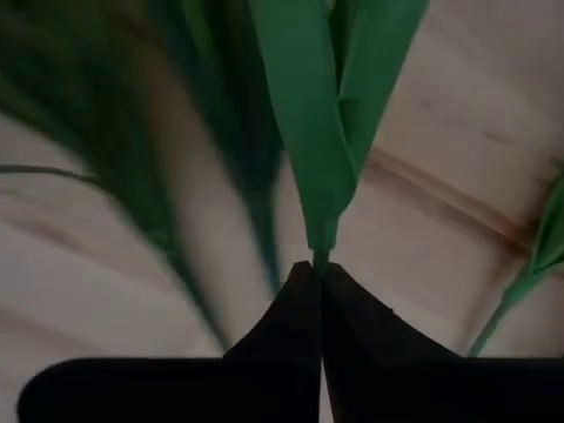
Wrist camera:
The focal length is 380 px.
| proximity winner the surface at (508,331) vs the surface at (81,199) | surface at (81,199) |
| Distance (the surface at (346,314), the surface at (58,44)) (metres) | 0.128 |
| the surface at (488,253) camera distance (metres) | 0.162 |
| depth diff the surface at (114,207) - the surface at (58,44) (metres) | 0.025 |
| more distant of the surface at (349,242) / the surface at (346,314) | surface at (349,242) |
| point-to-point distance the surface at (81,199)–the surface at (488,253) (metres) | 0.170 |
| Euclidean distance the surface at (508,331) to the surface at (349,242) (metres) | 0.094 |
